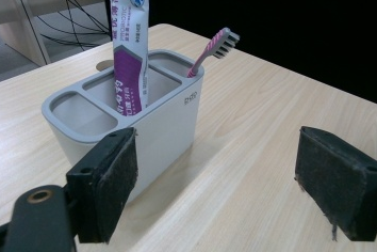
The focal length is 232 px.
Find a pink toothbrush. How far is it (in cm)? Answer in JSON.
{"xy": [211, 52], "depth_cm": 20.2}
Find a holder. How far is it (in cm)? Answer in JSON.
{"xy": [160, 124], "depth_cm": 21.4}
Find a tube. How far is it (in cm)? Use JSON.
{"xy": [129, 60], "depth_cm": 21.9}
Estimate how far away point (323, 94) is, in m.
0.441
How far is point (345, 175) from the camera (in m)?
0.071
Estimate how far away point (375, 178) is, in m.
0.063
